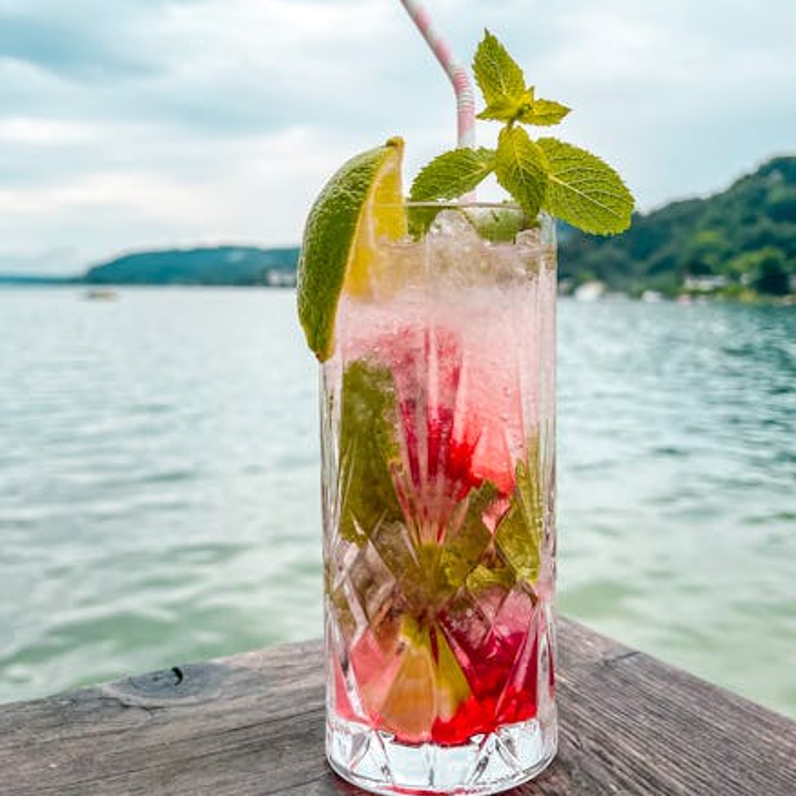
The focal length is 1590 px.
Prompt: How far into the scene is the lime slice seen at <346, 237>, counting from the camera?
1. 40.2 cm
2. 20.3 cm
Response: 1.

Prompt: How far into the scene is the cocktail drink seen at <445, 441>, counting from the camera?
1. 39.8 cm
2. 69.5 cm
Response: 1.

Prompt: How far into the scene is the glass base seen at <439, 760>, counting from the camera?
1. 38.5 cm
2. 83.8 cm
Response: 1.

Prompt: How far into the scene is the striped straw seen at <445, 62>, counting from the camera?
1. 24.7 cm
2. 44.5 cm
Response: 2.

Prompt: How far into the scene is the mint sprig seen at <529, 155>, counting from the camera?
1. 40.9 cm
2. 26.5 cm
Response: 1.

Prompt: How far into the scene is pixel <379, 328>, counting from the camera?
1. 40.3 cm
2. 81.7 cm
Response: 1.

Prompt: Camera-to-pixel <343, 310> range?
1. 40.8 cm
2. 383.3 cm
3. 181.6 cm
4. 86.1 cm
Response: 1.

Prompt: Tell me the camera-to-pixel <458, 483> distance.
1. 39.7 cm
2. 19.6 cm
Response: 1.

